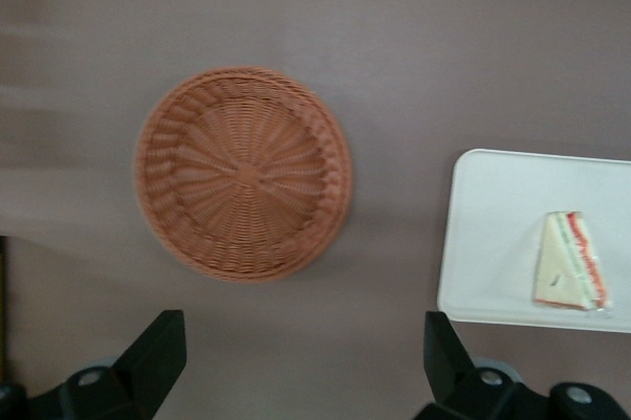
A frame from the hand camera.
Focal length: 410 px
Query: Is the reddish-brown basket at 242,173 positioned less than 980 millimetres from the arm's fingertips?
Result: Yep
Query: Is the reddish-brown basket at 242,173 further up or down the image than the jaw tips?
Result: Up
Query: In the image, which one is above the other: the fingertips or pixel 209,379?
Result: The fingertips
